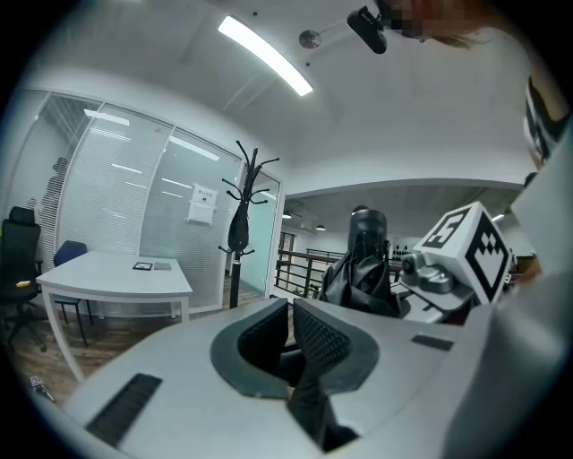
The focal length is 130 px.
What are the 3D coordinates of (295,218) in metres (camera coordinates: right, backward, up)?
(0.324, -5.412, 0.443)

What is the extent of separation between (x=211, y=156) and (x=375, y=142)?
2.492 m

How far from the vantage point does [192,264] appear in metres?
1.517

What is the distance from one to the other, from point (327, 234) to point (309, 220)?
0.874 m

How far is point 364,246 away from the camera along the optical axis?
0.381ft

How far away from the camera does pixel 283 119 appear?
89.53 inches

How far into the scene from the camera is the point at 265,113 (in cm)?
216.3

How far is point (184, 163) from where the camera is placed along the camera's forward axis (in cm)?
137.8

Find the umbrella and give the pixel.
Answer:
(365, 264)

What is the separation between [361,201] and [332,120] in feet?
7.371

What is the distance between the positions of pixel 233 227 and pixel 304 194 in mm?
2021

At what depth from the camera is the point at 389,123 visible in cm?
152.3

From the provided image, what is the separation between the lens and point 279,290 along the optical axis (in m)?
2.687

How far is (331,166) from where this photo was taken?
2180 millimetres

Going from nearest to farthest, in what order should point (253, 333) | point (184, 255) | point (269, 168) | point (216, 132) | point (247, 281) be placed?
point (253, 333) < point (184, 255) < point (216, 132) < point (269, 168) < point (247, 281)

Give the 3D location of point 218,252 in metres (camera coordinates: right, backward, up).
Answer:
(-0.981, -1.785, -0.329)

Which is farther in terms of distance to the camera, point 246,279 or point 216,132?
point 246,279

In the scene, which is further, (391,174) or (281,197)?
(281,197)
